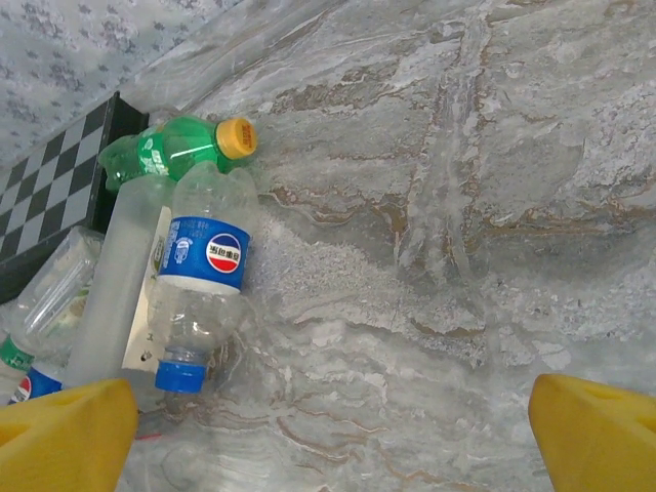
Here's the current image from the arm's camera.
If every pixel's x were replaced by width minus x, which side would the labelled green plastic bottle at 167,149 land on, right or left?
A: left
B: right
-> B
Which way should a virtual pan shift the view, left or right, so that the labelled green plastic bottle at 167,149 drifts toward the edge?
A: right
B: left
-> A
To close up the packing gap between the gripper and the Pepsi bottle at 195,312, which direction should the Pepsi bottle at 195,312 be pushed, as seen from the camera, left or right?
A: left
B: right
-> B
